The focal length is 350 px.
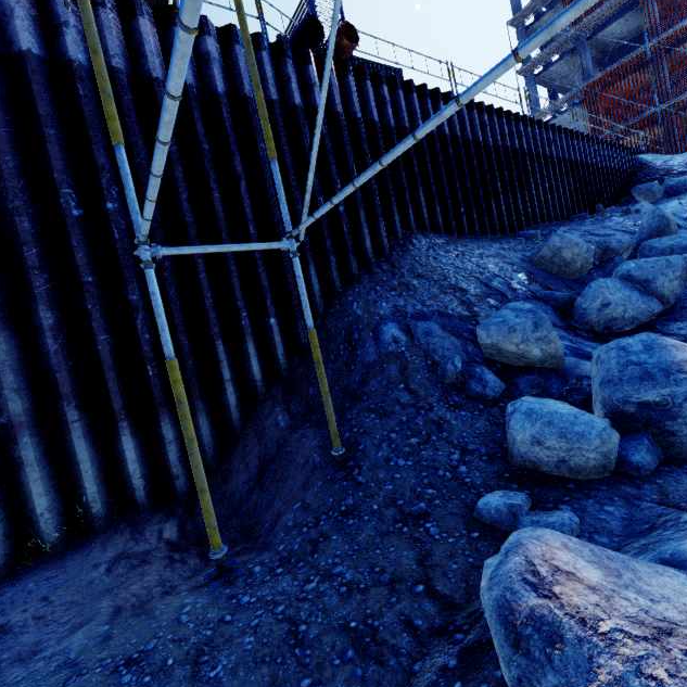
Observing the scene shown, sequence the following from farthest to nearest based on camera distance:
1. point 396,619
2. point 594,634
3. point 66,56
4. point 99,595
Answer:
1. point 66,56
2. point 99,595
3. point 396,619
4. point 594,634

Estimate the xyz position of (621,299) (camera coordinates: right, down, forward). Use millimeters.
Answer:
(4764, -764, 5944)

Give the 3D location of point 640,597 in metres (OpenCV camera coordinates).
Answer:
(1.07, 0.91, 1.24)

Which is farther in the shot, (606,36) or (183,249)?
(606,36)

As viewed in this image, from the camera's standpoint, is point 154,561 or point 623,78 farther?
point 623,78

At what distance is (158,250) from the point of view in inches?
125

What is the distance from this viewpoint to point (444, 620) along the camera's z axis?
2119 millimetres

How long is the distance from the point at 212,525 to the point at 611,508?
3.31 metres

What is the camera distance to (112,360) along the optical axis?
15.7ft

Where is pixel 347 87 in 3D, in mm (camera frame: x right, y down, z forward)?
(95, -5544, 7506)

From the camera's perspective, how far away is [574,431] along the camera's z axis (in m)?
2.87

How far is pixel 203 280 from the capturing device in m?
5.51

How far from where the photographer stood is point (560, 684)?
109 cm

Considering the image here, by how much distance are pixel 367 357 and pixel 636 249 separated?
8.32 meters

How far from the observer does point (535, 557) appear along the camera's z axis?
139 centimetres

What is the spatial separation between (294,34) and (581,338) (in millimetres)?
7921

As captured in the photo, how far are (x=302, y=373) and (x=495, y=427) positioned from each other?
3.26m

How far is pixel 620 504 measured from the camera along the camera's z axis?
8.52 ft

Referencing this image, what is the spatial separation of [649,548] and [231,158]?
22.6 feet

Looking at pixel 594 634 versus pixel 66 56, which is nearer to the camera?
pixel 594 634

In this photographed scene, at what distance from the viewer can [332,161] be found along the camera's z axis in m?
7.07

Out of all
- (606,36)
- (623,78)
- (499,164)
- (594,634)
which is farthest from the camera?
(606,36)

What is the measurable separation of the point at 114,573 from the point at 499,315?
574 centimetres
